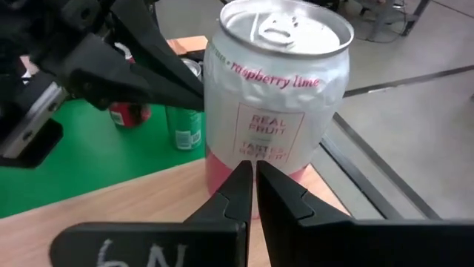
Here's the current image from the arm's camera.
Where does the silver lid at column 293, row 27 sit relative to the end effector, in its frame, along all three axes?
right 1.6 cm, up 6.1 cm, forward 1.9 cm

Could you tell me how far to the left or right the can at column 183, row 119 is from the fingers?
left 7.9 cm

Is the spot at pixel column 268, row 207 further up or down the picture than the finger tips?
down

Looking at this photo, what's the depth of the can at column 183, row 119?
33.2 cm

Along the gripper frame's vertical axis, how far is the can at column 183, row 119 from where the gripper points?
down 4.5 cm

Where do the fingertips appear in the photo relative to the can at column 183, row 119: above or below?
below

